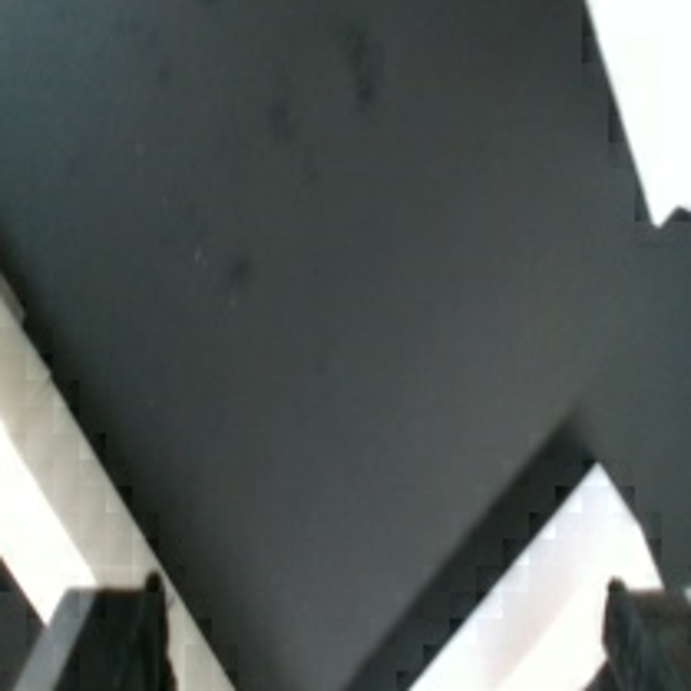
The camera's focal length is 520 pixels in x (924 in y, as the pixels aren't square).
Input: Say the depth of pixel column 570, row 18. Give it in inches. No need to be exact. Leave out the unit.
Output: 7
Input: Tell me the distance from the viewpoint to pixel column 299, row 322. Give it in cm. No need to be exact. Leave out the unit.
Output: 20
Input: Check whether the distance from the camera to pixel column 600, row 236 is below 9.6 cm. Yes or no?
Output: No.
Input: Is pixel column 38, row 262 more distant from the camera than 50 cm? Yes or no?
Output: No.
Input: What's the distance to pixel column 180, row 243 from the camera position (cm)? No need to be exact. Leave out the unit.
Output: 19
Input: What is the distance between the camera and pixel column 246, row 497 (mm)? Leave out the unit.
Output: 210
